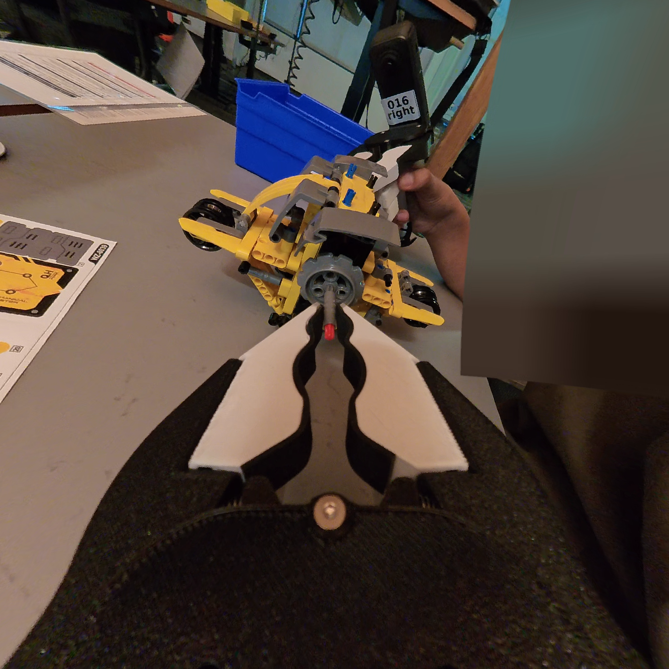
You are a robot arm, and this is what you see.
What's the camera depth reading for point <158, 481>? Reply in plain English. Somewhere near 61 mm.
Which is nearer in depth, point <85, 450> or point <427, 346>? Reply in plain English. Should be point <85, 450>.
Work out whether point <212, 273> or point <71, 372> is the more distant one. Reply in plain English. Point <212, 273> sits farther back.
How far away does point <51, 3> sit from the point where this was shot? Reply in plain English. About 1317 mm.
How far is point <421, 239> from where the picture was taken? Reply in plain English. 560 mm or so.
Let me check the distance from point <85, 450> to point <427, 346>. Reply in plain English. Somewhere around 295 mm.
